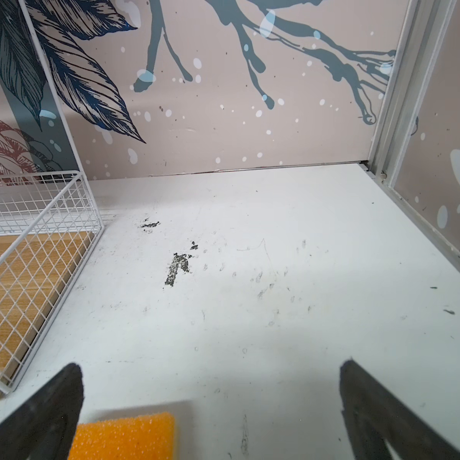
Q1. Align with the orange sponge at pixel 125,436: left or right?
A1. Left.

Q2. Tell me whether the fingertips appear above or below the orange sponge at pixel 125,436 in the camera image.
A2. Above.

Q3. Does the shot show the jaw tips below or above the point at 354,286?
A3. Below.

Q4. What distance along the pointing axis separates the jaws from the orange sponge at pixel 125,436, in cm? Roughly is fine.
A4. About 3 centimetres.

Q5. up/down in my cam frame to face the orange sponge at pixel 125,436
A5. Down.

